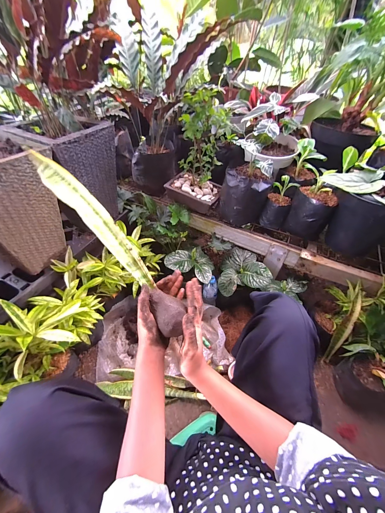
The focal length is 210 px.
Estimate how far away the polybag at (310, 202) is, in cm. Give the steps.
Opposite edges: (332, 170), (304, 240)
Actual size ~ 29.1 cm
Size in the image = sqrt((332 - 304)**2 + (240 - 170)**2) = 75 px
Distance = focal length * actual size / size in the image = 210 * 29.1 / 75 = 81.5 cm
